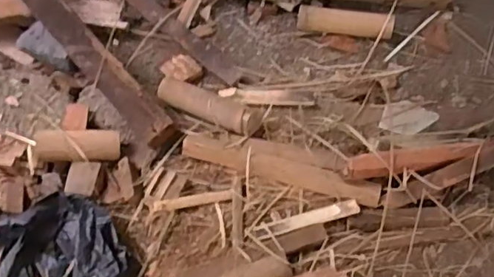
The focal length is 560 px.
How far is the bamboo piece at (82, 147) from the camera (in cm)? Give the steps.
Endpoints: (32, 146), (120, 146)
True size ≈ 14.7 cm
Size in pixels = 120 - 32 = 88 px
Distance from the camera = focal length · true size / size in pixels = 560 · 14.7 / 88 = 93.5 cm
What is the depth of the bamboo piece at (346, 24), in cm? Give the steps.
Endpoints: (296, 18), (393, 28)
True size ≈ 19.3 cm
Size in pixels = √((393 - 296)² + (28 - 18)²) = 98 px
Distance from the camera = focal length · true size / size in pixels = 560 · 19.3 / 98 = 110.3 cm
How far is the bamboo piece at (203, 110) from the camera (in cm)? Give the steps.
Endpoints: (158, 85), (260, 127)
True size ≈ 19.8 cm
Size in pixels = √((260 - 158)² + (127 - 85)²) = 110 px
Distance from the camera = focal length · true size / size in pixels = 560 · 19.8 / 110 = 100.8 cm
